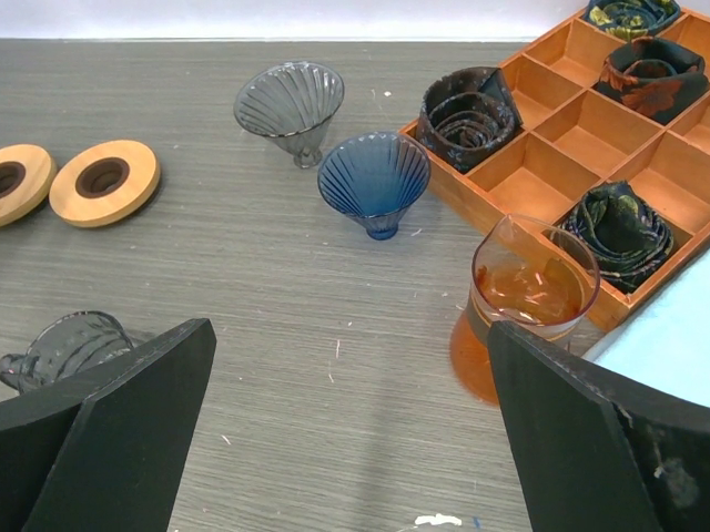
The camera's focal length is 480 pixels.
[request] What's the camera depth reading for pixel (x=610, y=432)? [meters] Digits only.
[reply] 0.078
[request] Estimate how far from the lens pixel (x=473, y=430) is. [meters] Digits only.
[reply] 0.356
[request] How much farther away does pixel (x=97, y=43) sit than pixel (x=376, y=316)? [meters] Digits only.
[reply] 0.310
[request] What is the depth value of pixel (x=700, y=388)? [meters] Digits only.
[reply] 0.301
